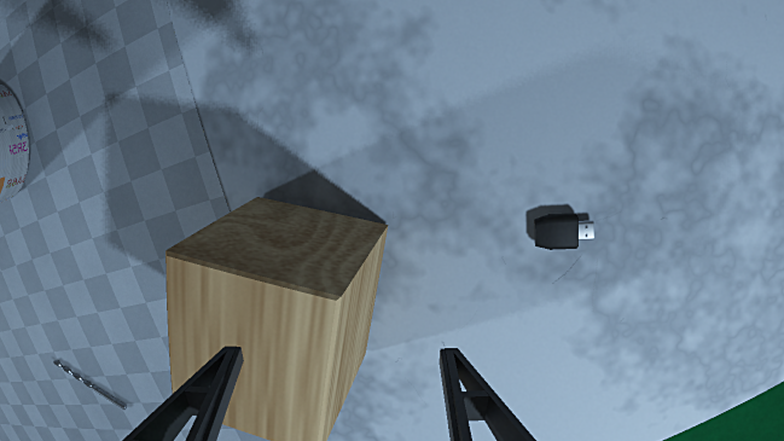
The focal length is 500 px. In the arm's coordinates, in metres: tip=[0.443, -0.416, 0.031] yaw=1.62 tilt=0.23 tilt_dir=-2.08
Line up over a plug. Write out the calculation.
Plug: pixel (562, 231)
Going straight down, the gripper lands at: (409, 221)
Gap right in the image ≈ 0.063 m
Gap up in the image ≈ 0.002 m
Image right, in the arm's axes = (cos(yaw), sin(yaw)) = (cos(1.62), sin(1.62)) = (-0.049, 0.999)
Image up, in the arm's axes = (-sin(yaw), cos(yaw)) = (-0.999, -0.049)
Move = gap right × image right + gap up × image up = 0.063 × (-0.049, 0.999) + 0.002 × (-0.999, -0.049) = (-0.005, 0.063) m
New position = tip + move = (0.443, -0.416) + (-0.005, 0.063) = (0.438, -0.353) m
Length of the move = √((-0.005)² + 0.063²) = 0.063 m
Lined up to begin with (within 0.02 m)? 0.063 ≥ 0.02, so no
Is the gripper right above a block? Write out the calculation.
Block: pixel (277, 312)
Going straight down, the gripper lands at: (409, 221)
Gap right in the image ≈ -0.029 m
Gap up in the image ≈ -0.008 m
Image right, in the arm's axes = (cos(yaw), sin(yaw)) = (cos(1.62), sin(1.62)) = (-0.049, 0.999)
Image up, in the arm's axes = (-sin(yaw), cos(yaw)) = (-0.999, -0.049)
Move = gap right × image right + gap up × image up = -0.029 × (-0.049, 0.999) + (-0.008) × (-0.999, -0.049) = (0.009, -0.029) m
New position = tip + move = (0.443, -0.416) + (0.009, -0.029) = (0.452, -0.445) m
Length of the move = √(0.009² + (-0.029)²) = 0.030 m
Lined up (within 0.02 m)? 0.030 ≥ 0.02, so no
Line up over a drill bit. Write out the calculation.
Drill bit: pixel (92, 386)
Going straight down, the gripper lands at: (409, 221)
Gap right in the image ≈ -0.209 m
Gap up in the image ≈ -0.121 m
Image right, in the arm's axes = (cos(yaw), sin(yaw)) = (cos(1.62), sin(1.62)) = (-0.049, 0.999)
Image up, in the arm's axes = (-sin(yaw), cos(yaw)) = (-0.999, -0.049)
Move = gap right × image right + gap up × image up = -0.209 × (-0.049, 0.999) + (-0.121) × (-0.999, -0.049) = (0.131, -0.203) m
New position = tip + move = (0.443, -0.416) + (0.131, -0.203) = (0.574, -0.619) m
Length of the move = √(0.131² + (-0.203)²) = 0.242 m
Lined up to begin with (within 0.02 m)? 0.242 ≥ 0.02, so no
